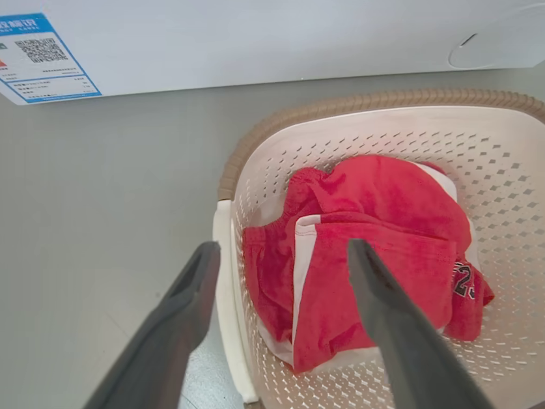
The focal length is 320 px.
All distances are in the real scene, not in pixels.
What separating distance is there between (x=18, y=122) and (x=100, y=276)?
0.640 feet

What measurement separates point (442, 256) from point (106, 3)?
317 millimetres

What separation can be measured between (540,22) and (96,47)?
403 mm

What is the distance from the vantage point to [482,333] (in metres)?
0.309

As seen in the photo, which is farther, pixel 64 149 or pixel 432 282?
pixel 64 149

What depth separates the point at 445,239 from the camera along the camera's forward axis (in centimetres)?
27.4

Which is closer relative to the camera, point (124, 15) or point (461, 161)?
point (124, 15)

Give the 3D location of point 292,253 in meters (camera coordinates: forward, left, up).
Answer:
(0.295, -0.017, -0.044)

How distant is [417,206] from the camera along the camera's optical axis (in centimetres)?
29.1

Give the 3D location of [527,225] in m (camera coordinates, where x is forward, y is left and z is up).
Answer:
(0.289, -0.241, -0.020)

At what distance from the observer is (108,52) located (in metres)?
0.271

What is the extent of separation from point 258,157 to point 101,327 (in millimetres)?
241

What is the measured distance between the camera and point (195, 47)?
0.277 metres

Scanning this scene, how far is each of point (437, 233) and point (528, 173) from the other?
0.328 feet

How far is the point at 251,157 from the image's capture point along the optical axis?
0.747ft

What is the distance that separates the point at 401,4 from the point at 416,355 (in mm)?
275

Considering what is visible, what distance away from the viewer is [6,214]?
1.121 ft

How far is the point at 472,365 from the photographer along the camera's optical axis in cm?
27.8

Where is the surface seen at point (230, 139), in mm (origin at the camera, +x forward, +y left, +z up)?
(369, 48, 74)

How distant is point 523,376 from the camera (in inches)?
9.79

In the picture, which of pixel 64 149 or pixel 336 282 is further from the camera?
pixel 64 149
